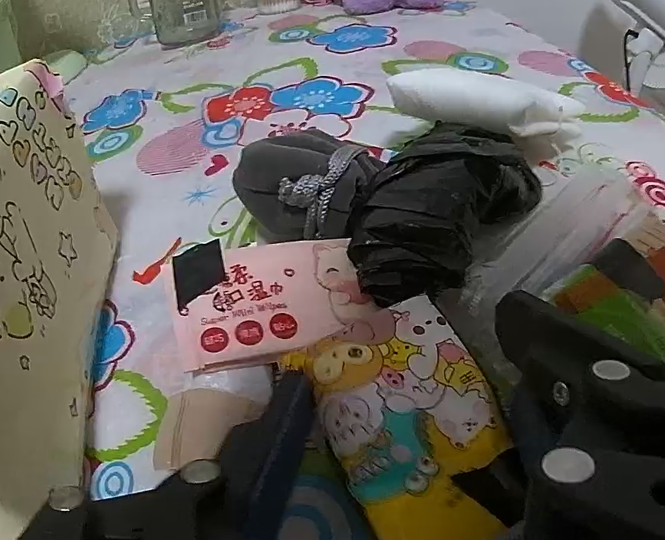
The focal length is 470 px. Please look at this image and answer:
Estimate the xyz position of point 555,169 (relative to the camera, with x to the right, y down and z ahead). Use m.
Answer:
(0.114, -0.052, 0.220)

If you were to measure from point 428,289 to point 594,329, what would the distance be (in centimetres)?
6.3

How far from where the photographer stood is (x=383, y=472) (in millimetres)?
102

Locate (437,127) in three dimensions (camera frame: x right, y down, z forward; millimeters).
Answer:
(44, -61, 191)

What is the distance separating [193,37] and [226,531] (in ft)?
1.655

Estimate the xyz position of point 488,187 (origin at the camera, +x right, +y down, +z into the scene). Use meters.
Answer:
(0.054, -0.029, 0.156)

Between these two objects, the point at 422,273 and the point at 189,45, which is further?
the point at 189,45

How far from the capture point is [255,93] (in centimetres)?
32.7

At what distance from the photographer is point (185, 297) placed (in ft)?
0.475

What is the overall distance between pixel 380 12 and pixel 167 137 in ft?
1.016

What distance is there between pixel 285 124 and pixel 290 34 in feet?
0.692

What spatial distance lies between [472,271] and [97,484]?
14.7 centimetres

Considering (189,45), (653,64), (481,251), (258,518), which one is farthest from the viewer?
(653,64)

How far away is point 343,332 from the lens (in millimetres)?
132

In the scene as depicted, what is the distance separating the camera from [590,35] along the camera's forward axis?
0.677 metres

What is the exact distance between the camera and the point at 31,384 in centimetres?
11.3

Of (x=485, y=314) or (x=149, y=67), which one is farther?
(x=149, y=67)

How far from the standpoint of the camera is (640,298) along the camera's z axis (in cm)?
11.4

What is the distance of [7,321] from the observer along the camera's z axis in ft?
0.356

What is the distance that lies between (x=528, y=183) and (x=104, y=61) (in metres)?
0.516

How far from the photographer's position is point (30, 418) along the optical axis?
0.354 feet

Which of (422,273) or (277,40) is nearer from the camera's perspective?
(422,273)

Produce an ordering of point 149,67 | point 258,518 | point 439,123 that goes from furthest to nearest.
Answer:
point 149,67
point 439,123
point 258,518
